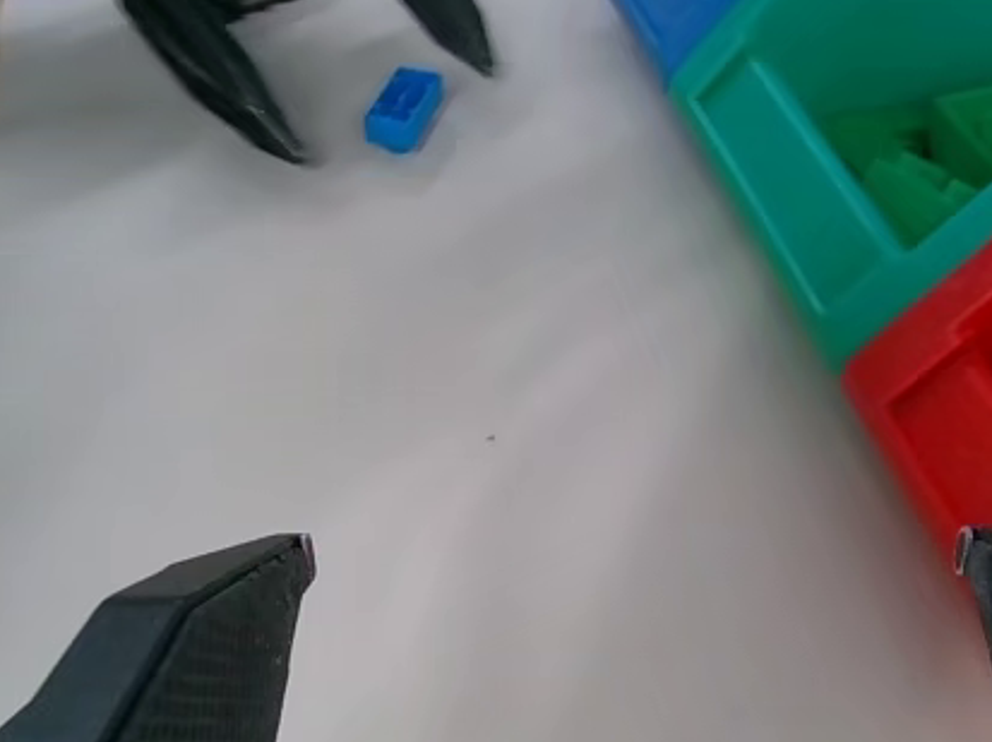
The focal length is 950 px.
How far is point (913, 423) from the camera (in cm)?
20.4
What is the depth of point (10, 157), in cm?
30.2
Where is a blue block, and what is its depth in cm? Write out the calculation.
Location: (399, 118)
Opposite edges: (380, 96), (432, 122)
Apparent span = sqrt((432 - 380)^2 + (122 - 96)^2) = 58 px
Physical span: about 1.8 cm
Distance from the camera = focal length * physical span / apparent span = 950 * 1.8 / 58 = 29.5 cm
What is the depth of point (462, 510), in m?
0.231
